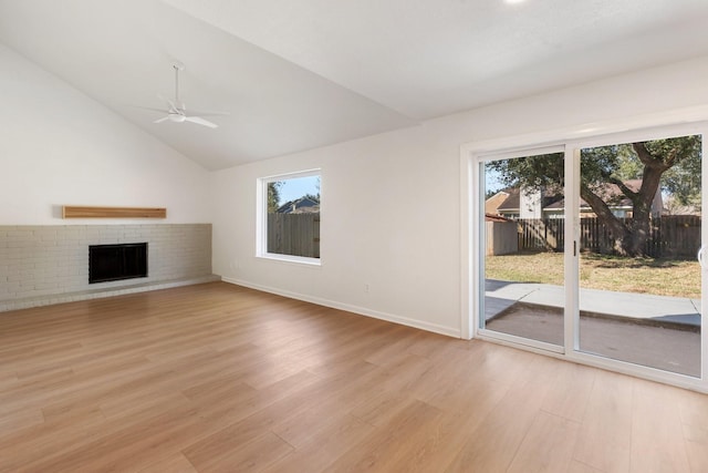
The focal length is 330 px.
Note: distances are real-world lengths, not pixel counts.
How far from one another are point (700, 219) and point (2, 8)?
743 centimetres

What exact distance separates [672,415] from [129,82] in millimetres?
6646

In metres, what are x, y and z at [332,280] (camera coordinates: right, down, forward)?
(-0.31, 0.64, 4.79)

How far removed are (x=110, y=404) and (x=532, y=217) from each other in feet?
12.4

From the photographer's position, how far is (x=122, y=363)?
290 centimetres

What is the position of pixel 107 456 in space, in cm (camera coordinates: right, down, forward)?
(-131, 117, 175)

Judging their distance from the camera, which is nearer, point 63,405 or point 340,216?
point 63,405

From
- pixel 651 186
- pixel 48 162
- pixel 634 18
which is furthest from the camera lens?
pixel 48 162

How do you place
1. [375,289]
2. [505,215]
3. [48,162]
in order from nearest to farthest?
[505,215]
[375,289]
[48,162]

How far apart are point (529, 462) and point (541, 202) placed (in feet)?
7.41

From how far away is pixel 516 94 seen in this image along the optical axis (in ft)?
9.77

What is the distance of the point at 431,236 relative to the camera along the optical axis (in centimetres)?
370

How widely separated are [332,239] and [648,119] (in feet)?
11.6

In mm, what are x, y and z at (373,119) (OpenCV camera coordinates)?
(226, -1372, 3842)

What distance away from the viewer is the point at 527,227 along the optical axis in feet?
10.6

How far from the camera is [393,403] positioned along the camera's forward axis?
7.38 feet

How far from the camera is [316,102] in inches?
149

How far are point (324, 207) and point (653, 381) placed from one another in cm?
392

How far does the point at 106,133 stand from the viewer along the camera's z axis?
18.7 ft

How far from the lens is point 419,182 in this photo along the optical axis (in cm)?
379

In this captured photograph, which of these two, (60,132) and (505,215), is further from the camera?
(60,132)

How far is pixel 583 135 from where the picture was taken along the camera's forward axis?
2.77m

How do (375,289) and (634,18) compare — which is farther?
(375,289)
